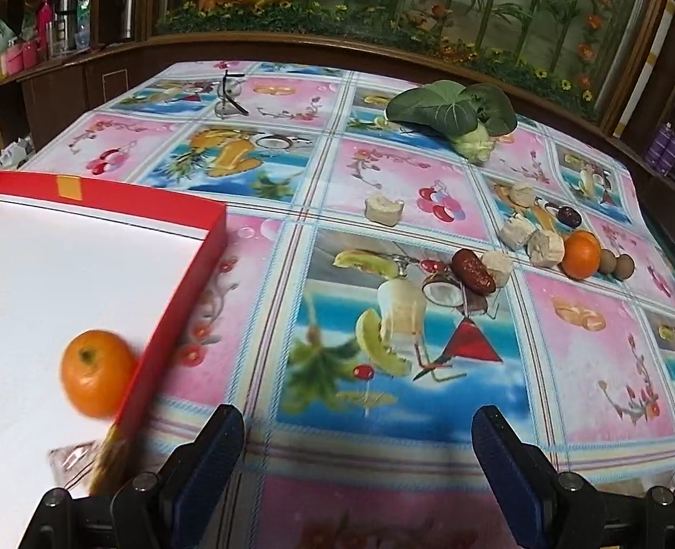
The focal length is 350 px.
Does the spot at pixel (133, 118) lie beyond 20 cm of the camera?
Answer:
yes
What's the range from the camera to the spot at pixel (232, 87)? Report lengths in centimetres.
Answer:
38.3
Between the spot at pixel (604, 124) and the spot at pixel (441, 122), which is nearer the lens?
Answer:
spot at pixel (441, 122)
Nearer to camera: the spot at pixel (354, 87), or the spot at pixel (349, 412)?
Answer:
spot at pixel (349, 412)
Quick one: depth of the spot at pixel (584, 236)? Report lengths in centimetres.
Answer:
23.1
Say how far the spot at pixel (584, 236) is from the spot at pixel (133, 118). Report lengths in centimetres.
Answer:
44.3
